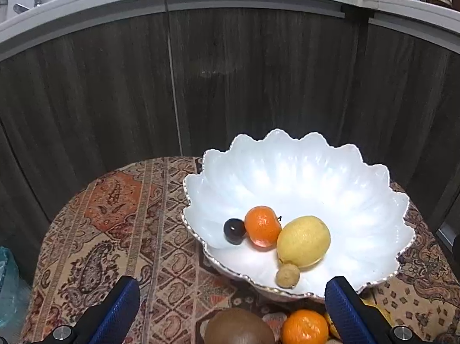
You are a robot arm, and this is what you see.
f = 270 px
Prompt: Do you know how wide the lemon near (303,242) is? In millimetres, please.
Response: I'd say 62 millimetres.

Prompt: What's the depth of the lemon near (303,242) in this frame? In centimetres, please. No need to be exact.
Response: Looks like 27 centimetres.

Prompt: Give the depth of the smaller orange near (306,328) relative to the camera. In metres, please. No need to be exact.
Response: 0.22 metres.

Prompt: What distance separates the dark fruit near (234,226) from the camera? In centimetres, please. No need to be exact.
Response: Close to 31 centimetres.

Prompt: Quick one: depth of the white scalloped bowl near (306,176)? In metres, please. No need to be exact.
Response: The camera is 0.40 metres from the white scalloped bowl near (306,176).

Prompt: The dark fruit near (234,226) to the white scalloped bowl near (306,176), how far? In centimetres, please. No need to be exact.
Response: The distance is about 16 centimetres.

